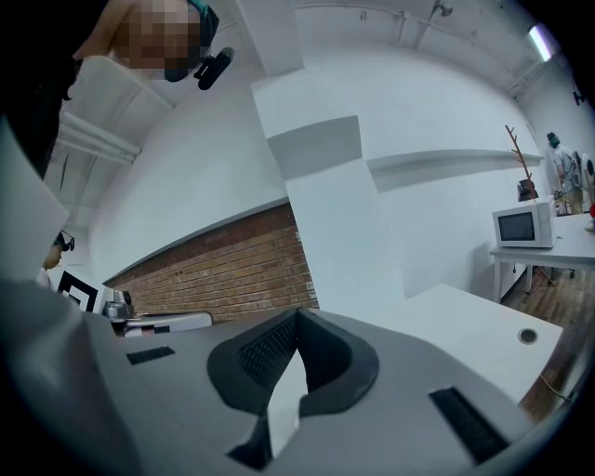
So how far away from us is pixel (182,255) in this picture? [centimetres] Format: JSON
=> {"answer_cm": 93.8}
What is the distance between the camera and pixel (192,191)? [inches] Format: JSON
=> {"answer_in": 30.7}
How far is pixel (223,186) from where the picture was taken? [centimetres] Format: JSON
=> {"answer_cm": 74.6}
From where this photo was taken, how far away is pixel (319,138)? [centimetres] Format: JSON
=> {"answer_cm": 51.5}
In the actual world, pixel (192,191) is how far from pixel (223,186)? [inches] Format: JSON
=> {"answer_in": 10.2}
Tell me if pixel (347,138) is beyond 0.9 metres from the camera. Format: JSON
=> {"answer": false}
